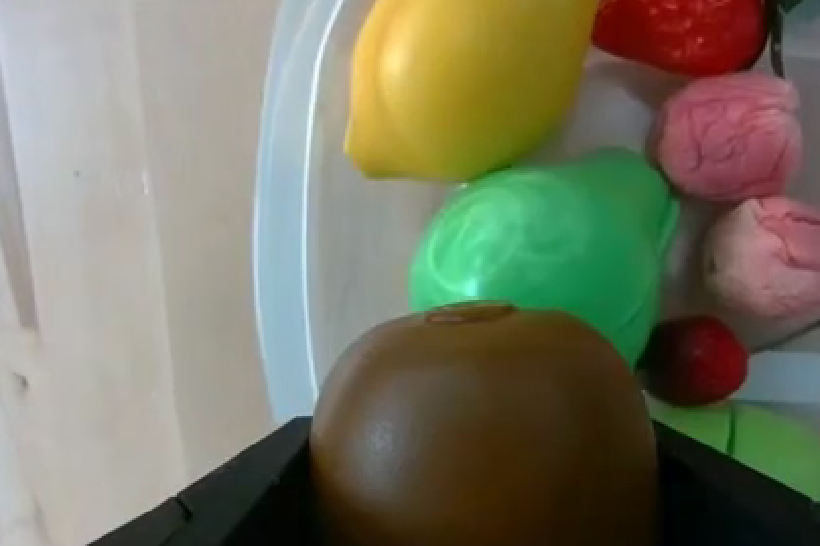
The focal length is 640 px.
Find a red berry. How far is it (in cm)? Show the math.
Location: (692, 363)
Opposite edges: (694, 318), (694, 405)
Size in pixels = 405 - 318 = 87 px
True size ≈ 1.8 cm
Depth = focal length · true size / size in pixels = 640 · 1.8 / 87 = 13.2 cm
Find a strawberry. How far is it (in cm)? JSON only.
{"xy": [684, 26], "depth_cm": 12.4}
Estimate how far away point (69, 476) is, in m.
0.197
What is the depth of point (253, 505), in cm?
7.1
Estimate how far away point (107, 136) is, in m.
0.170
